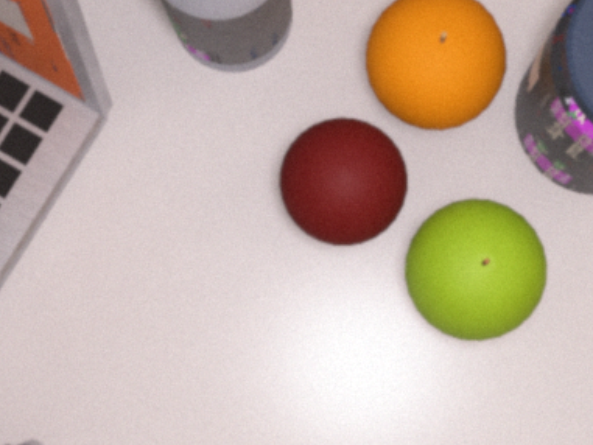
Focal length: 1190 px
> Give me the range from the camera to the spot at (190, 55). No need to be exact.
62 cm.
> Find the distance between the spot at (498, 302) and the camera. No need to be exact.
54 cm.
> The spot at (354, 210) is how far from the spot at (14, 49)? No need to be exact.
18 cm.
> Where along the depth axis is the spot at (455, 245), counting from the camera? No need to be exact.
54 cm.
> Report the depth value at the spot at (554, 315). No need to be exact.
59 cm.
